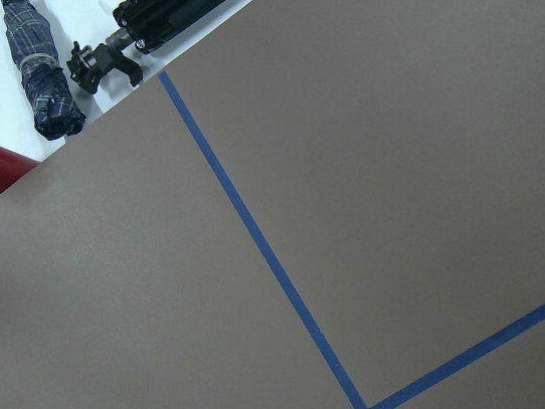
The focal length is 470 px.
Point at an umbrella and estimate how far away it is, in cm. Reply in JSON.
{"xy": [57, 115], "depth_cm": 58.8}
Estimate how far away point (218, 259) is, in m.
0.45
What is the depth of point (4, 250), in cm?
51.9
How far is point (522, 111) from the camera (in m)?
0.40
